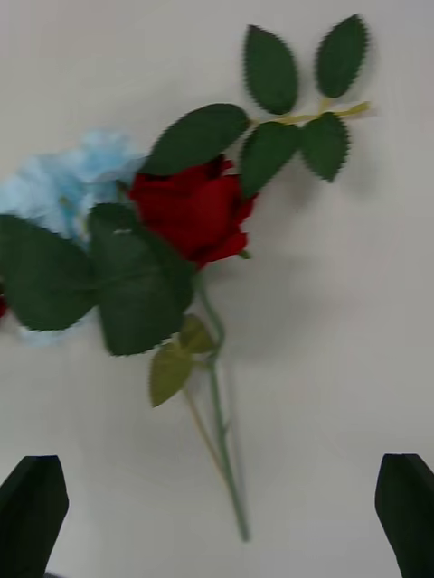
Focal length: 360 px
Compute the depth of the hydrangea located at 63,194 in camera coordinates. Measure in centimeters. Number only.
23

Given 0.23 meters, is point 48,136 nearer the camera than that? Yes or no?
no

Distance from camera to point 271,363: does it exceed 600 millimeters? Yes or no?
no

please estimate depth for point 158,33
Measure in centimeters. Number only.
25

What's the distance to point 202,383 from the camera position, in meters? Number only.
0.30

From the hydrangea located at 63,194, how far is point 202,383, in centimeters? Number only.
18

